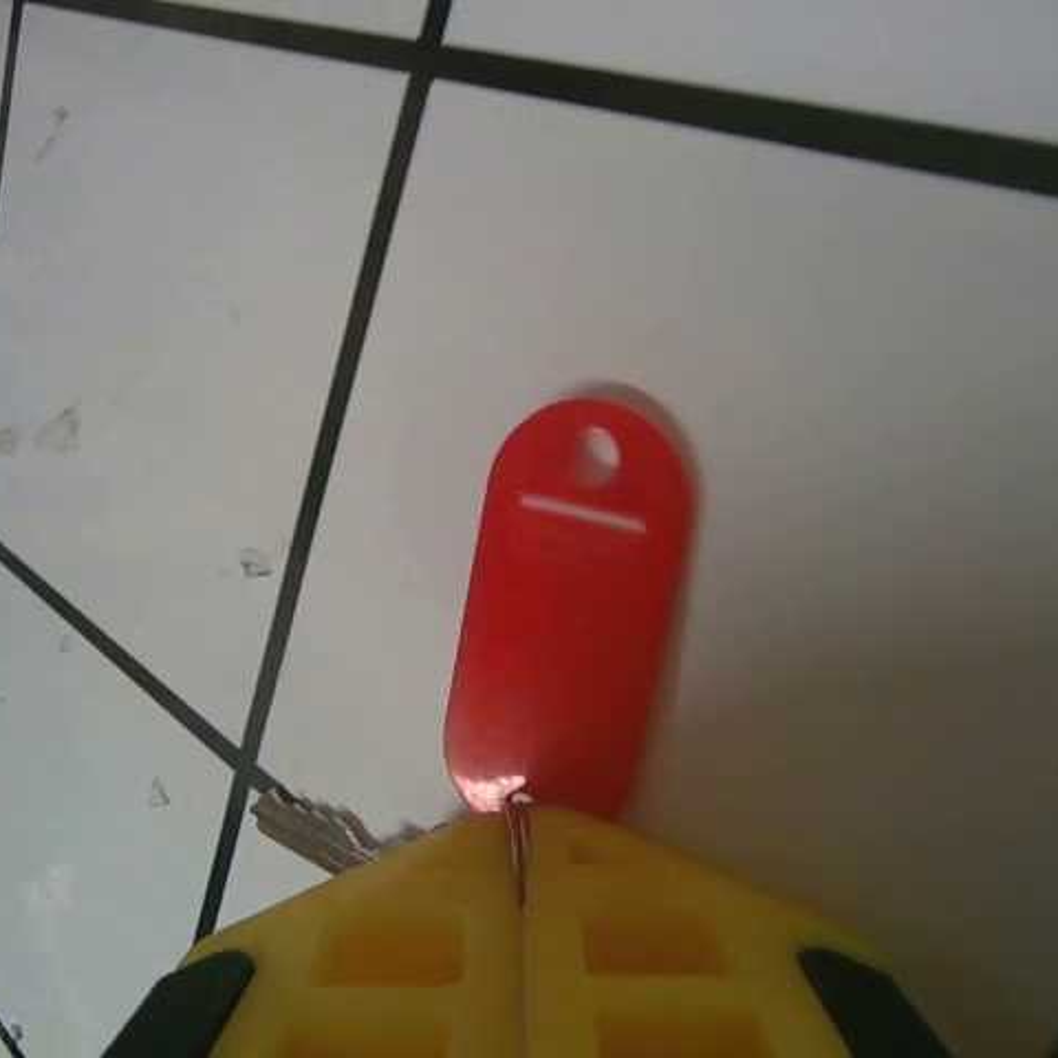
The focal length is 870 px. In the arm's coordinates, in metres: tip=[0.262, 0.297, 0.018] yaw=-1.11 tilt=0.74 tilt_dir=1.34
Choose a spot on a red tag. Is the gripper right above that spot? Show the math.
Red tag: pixel (571, 620)
Spot straight below the gripper: (561, 837)
Error right in the image ≈ 0.004 m
Error up in the image ≈ 0.025 m
Image right, in the arm's axes = (cos(yaw), sin(yaw)) = (cos(-1.11), sin(-1.11)) = (0.445, -0.896)
Image up, in the arm's axes = (-sin(yaw), cos(yaw)) = (0.896, 0.445)
Move = error right · image right + error up · image up = 0.004 · (0.445, -0.896) + 0.025 · (0.896, 0.445) = (0.024, 0.008) m
Goal = tip + move = (0.262, 0.297) + (0.024, 0.008) = (0.286, 0.305) m
Length of the move = √(0.024² + 0.008²) = 0.025 m
Lined up (within 0.02 m)? 0.025 ≥ 0.02, so no
